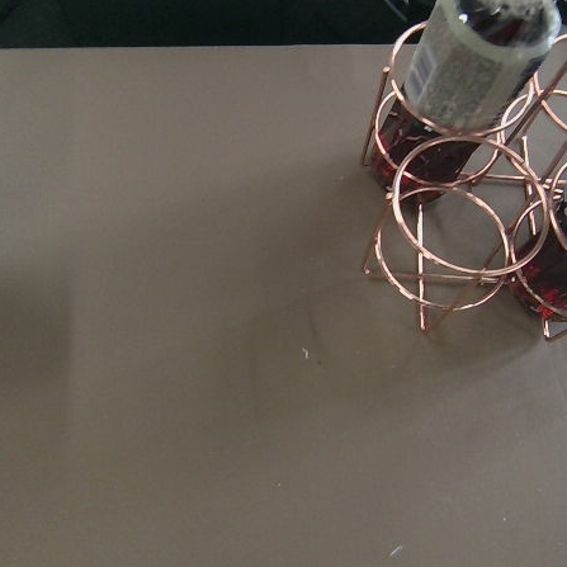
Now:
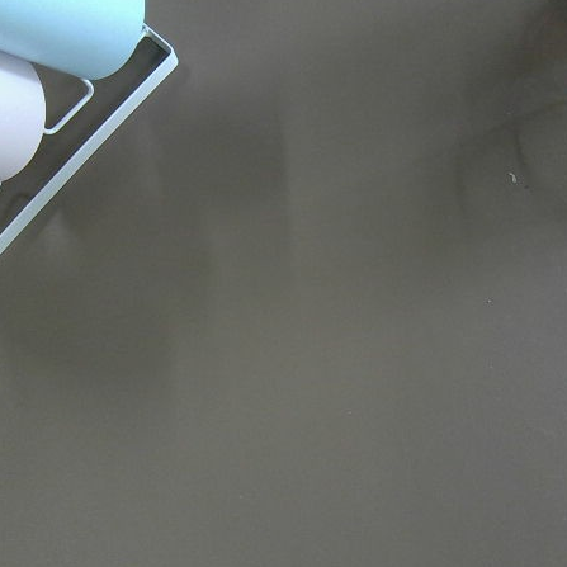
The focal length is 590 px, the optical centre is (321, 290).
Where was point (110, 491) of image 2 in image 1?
out of view
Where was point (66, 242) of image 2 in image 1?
out of view
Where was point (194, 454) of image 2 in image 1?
out of view
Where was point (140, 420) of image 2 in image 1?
out of view
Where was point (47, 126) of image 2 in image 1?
out of view
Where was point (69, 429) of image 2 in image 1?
out of view
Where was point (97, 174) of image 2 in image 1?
out of view
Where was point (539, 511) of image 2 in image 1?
out of view
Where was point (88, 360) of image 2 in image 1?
out of view
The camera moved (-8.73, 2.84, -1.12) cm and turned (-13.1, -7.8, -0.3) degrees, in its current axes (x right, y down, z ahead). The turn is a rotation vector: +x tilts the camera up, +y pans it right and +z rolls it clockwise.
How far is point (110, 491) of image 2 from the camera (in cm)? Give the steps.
Match in image 1: out of view, so can't triangulate
Depth by eye: about 37.4 cm
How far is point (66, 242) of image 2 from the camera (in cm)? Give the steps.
Match in image 1: out of view, so can't triangulate
Depth by eye: about 39.8 cm
